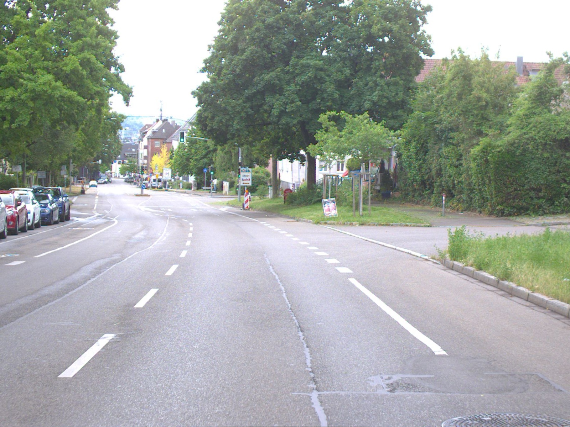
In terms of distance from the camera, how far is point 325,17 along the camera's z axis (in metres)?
71.5

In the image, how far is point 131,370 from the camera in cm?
1044

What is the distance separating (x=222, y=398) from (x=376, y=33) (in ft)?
199

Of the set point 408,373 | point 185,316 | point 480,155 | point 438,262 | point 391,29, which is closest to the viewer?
point 408,373

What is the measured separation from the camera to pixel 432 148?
6270 centimetres

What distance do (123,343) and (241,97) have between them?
5951cm

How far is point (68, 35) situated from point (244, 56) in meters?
15.4

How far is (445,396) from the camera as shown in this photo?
30.4 ft

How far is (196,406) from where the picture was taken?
28.4 ft

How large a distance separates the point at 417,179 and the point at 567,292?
5182 cm

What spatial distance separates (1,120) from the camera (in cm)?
5687

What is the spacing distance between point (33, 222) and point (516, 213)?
19.1 m

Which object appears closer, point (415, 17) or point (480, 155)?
point (480, 155)

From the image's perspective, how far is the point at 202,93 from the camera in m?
73.1

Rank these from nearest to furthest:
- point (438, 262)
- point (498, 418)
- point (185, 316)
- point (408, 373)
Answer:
1. point (498, 418)
2. point (408, 373)
3. point (185, 316)
4. point (438, 262)

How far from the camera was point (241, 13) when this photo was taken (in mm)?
74222

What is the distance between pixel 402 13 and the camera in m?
70.8

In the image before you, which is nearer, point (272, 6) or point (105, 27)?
point (105, 27)

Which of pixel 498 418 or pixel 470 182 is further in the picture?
pixel 470 182

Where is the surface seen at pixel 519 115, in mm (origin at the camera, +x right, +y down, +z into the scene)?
(9938, -4121, 51635)

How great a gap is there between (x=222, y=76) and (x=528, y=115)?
25.3 meters

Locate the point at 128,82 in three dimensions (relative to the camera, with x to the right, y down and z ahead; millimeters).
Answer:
(-7878, -6578, 61477)

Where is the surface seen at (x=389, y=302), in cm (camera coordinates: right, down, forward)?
(145, 122, 1690)
